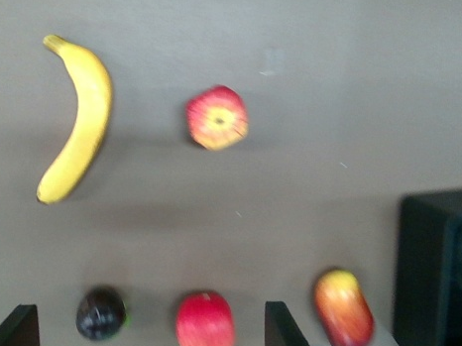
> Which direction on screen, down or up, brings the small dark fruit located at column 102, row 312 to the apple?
up
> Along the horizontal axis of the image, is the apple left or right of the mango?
left
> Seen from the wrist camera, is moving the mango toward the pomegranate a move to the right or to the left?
left
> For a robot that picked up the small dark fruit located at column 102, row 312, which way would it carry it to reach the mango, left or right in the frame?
right
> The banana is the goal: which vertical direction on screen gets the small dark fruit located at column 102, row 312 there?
up
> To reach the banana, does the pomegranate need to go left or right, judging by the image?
left
